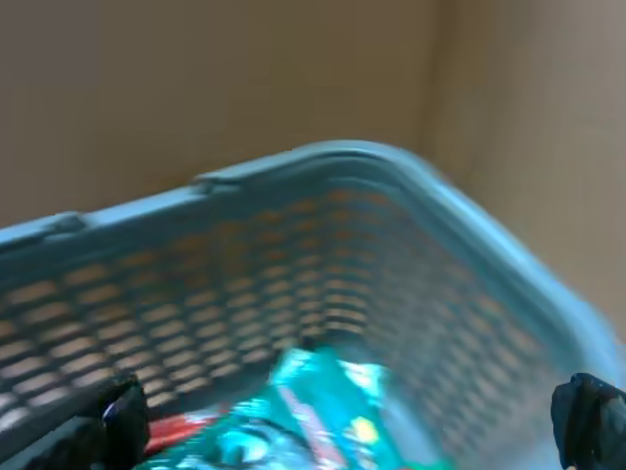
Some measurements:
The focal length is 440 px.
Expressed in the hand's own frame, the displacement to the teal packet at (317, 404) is 1.7 in left, 10.8 in down and 10.2 in forward.
